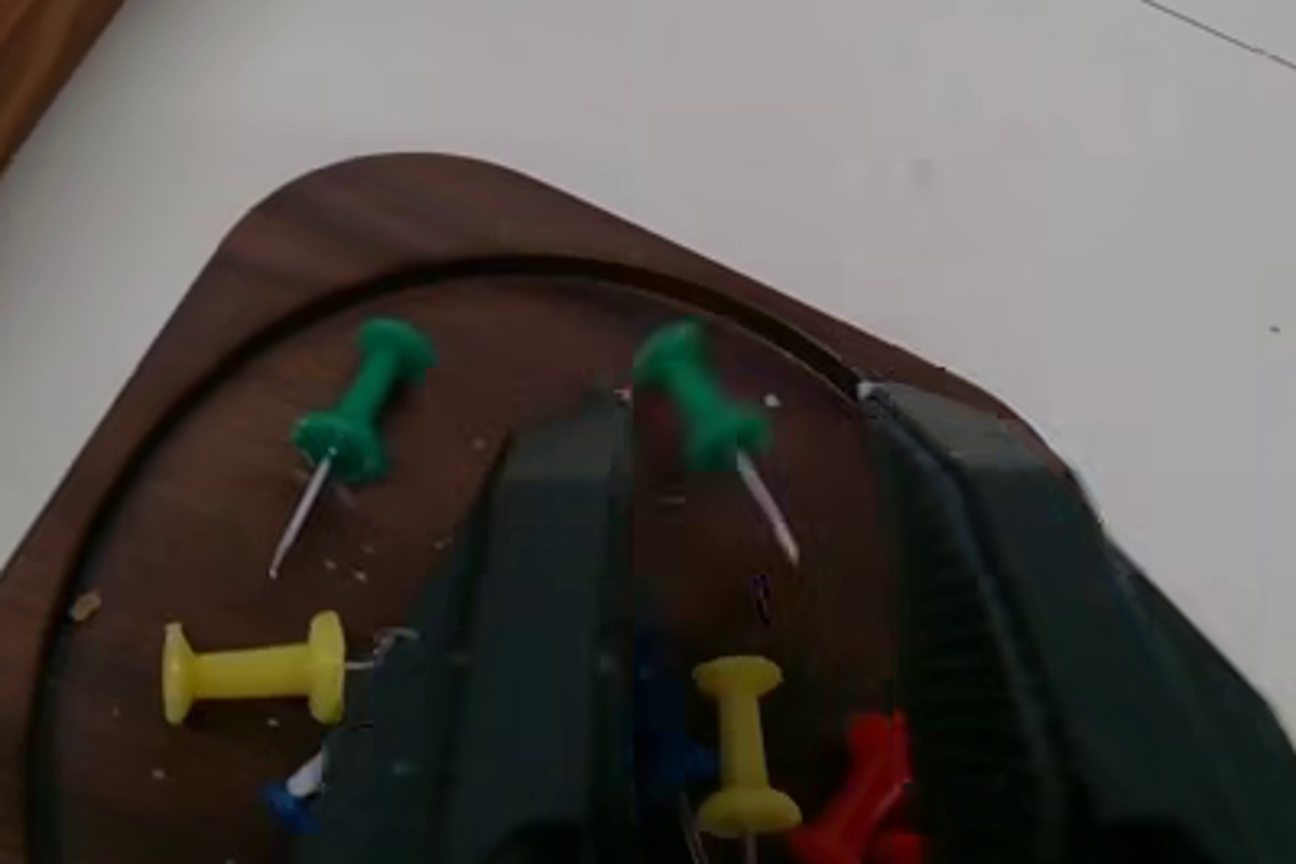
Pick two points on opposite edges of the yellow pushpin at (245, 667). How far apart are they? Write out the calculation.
Actual size ≈ 1.3 cm
Edges: (164, 667), (342, 667)
Size in pixels = 342 - 164 = 178 px
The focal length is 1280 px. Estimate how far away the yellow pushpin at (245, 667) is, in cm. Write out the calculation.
Distance = focal length * actual size / size in pixels = 1280 * 1.3 / 178 = 9.3 cm
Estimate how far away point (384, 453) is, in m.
0.112
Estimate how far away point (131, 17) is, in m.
0.136
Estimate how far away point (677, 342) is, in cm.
12.8
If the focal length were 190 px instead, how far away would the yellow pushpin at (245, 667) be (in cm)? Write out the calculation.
Distance = focal length * actual size / size in pixels = 190 * 1.3 / 178 = 1.4 cm
